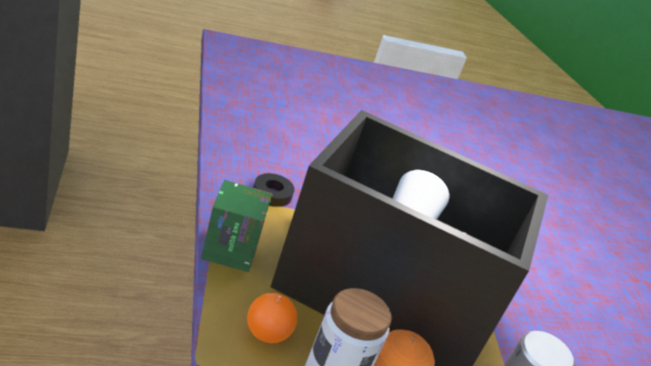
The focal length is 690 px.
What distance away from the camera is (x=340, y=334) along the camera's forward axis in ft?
2.614

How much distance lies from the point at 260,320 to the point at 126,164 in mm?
1589

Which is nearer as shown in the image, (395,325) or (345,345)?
(345,345)

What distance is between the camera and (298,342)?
0.938 metres

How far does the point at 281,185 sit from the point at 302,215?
0.273 m

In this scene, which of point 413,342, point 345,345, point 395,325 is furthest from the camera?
point 395,325

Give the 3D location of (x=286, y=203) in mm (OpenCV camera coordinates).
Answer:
(-65, 35, 1171)

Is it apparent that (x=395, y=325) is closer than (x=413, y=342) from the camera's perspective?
No

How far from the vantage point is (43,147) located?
71.82 inches

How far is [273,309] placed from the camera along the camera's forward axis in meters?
0.891

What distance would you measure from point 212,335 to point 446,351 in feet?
1.026

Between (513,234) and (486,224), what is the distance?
42 mm

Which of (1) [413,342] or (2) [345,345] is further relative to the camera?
(1) [413,342]

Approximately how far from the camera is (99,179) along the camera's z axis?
2.245m

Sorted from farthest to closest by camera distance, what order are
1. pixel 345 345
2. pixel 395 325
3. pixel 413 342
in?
pixel 395 325 → pixel 413 342 → pixel 345 345

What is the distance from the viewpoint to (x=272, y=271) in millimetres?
1035

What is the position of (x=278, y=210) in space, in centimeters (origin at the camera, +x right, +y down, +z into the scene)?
(-7.8, 4.6, 115.8)

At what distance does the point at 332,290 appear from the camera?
96.5 centimetres

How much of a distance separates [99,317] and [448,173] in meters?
1.150

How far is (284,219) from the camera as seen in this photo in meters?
1.144

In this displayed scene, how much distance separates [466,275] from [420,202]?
0.128 metres

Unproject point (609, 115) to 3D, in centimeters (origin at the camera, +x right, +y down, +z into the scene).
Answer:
(78.3, -18.6, 190.3)

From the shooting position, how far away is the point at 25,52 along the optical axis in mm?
1662
